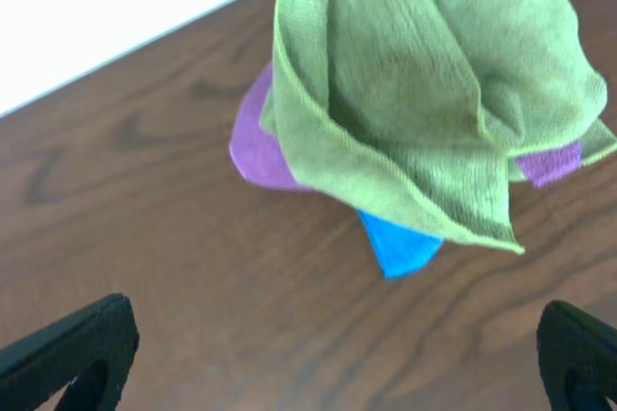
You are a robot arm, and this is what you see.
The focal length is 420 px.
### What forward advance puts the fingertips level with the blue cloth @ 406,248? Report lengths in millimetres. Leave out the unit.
166

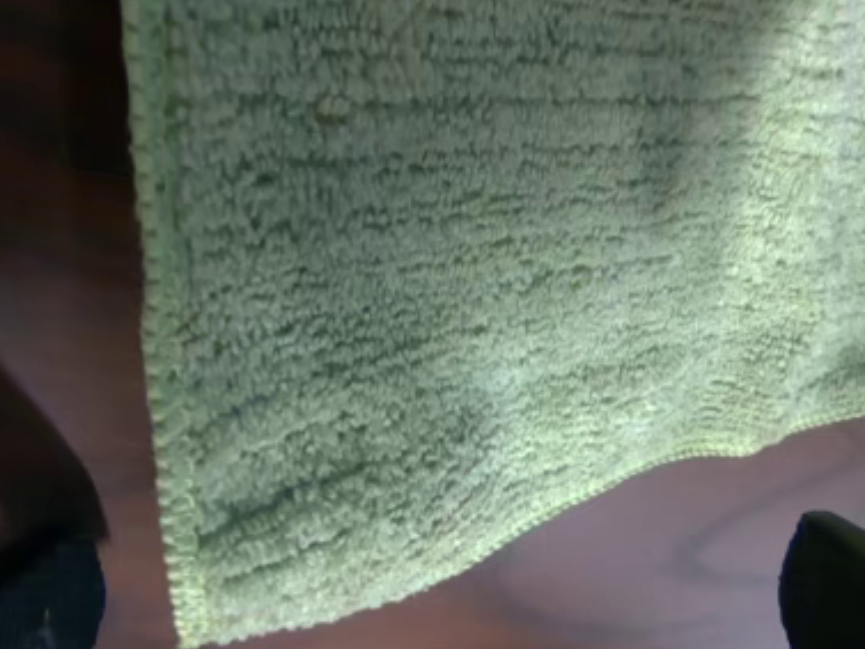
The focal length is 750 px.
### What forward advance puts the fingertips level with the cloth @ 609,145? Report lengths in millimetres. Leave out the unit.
42

